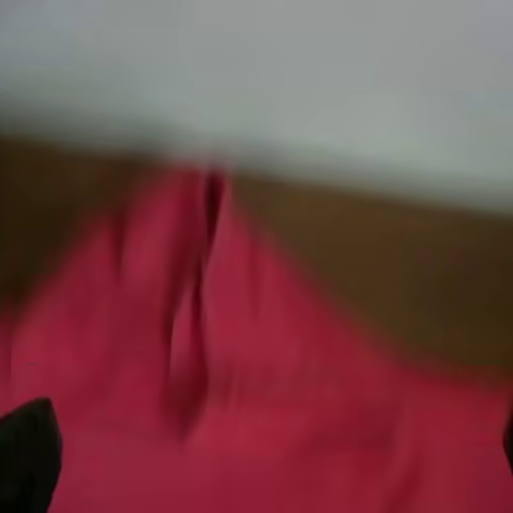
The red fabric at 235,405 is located 131mm from the end effector's fingertips.
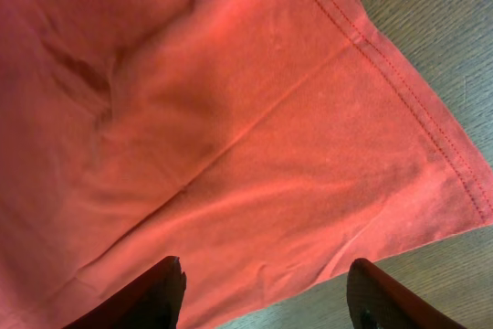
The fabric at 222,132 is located 111mm from the end effector's fingertips.
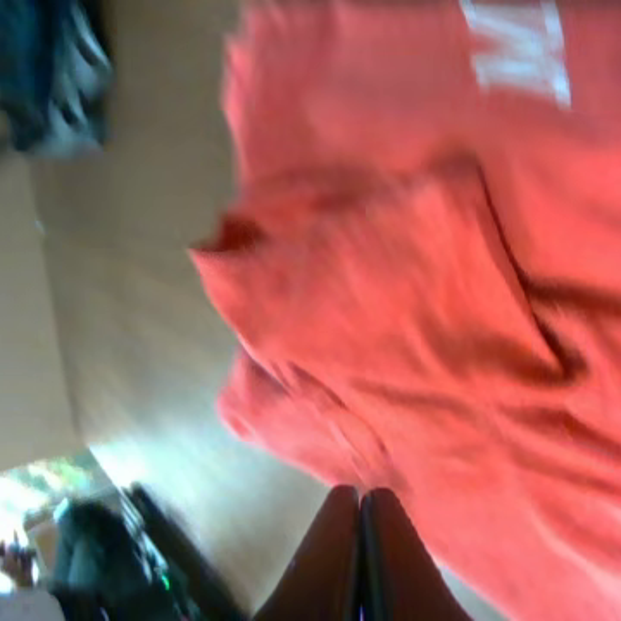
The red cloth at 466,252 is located 137mm from the end effector's fingertips.
